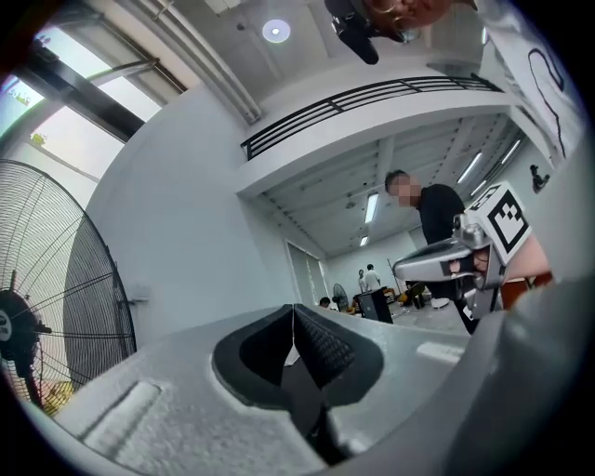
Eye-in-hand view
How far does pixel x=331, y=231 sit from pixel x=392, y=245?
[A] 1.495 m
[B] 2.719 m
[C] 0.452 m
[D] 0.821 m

B

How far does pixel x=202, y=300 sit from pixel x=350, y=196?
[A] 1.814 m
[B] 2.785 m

B

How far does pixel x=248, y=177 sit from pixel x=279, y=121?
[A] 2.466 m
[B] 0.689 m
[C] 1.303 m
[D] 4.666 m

C

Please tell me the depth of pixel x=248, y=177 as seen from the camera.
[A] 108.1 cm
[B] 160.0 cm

B

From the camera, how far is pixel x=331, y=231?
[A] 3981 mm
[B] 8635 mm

A

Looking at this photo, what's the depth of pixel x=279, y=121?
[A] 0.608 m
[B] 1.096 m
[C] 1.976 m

C

